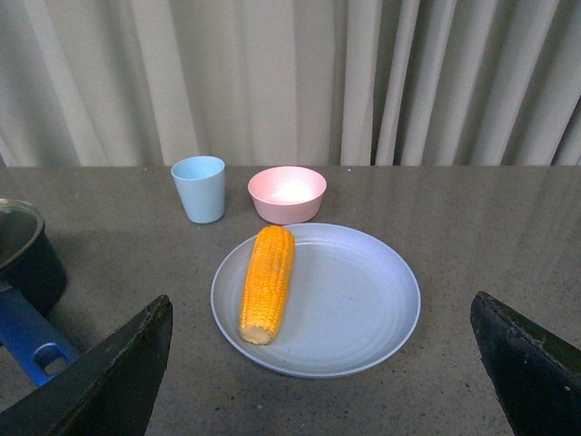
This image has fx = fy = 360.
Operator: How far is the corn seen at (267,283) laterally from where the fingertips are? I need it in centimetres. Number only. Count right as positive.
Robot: -3.3
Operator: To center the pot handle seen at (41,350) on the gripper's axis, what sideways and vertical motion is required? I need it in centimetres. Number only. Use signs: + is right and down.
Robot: -19.0, 14.1
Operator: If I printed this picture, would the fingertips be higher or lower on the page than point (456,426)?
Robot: higher
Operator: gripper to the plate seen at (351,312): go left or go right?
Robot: right
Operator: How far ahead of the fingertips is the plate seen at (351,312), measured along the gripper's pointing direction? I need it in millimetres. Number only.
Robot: 215
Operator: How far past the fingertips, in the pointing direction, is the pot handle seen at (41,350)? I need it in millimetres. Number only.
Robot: 103
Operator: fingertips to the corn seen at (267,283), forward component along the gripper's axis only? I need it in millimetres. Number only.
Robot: 216
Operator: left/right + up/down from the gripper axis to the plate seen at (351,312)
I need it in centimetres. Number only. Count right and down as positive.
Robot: 5.8, 21.2
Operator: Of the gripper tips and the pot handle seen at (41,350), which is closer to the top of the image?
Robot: the gripper tips
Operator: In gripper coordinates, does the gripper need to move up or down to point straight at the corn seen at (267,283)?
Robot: down
